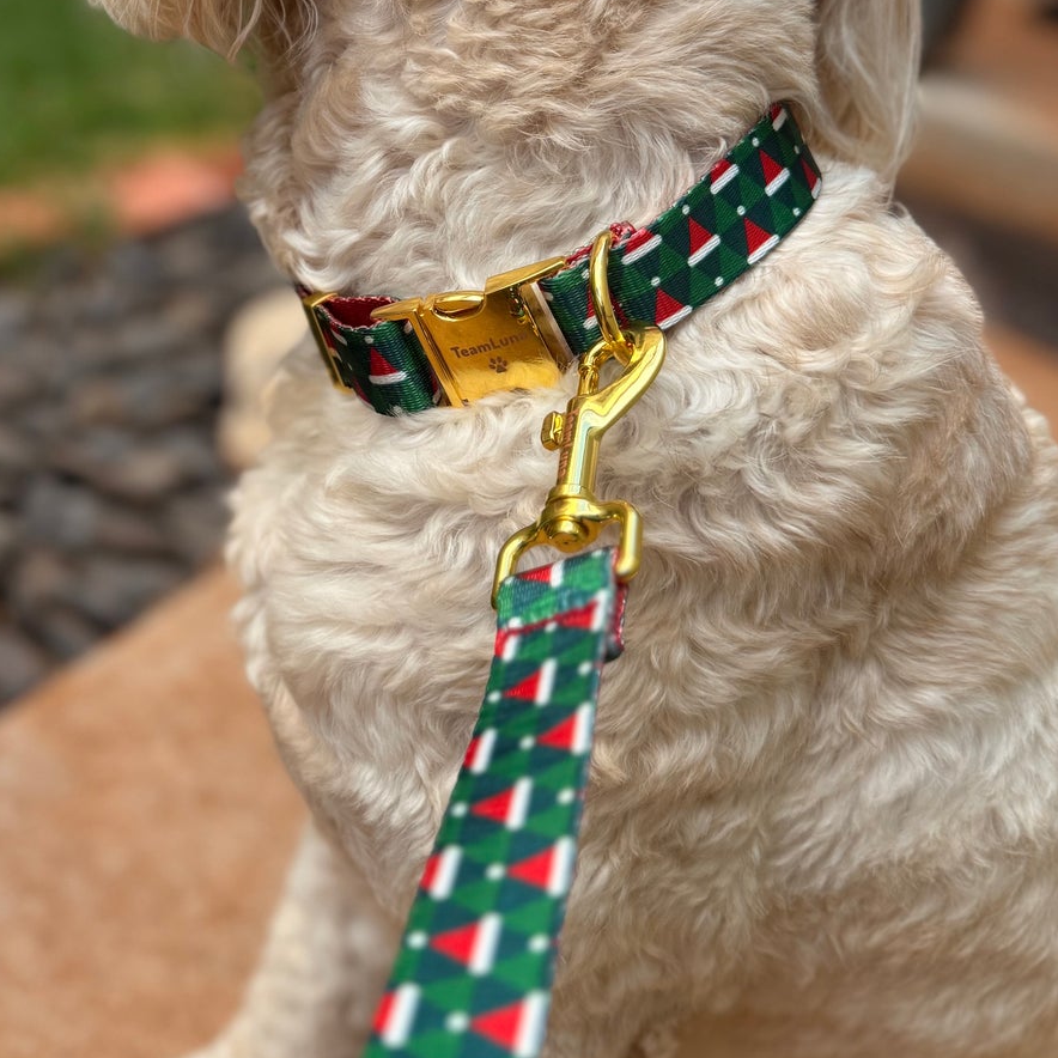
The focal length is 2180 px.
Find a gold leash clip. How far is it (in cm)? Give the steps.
Pixel: (589, 433)
Opposite edges: (565, 553), (612, 235)
Apparent size = sqrt((612 - 565)**2 + (553 - 235)**2) = 321 px
Physical size ~ 6.2 cm
Distance from the camera = focal length * physical size / apparent size = 2180 * 6.2 / 321 = 42.1 cm
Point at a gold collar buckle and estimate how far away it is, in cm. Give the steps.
Pixel: (487, 334)
Opposite edges: (375, 322), (561, 332)
Apparent size = sqrt((561 - 375)**2 + (332 - 322)**2) = 186 px
Physical size ~ 3.9 cm
Distance from the camera = focal length * physical size / apparent size = 2180 * 3.9 / 186 = 45.7 cm
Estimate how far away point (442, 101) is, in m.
0.459
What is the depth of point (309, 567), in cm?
47.5
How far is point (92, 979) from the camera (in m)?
0.654
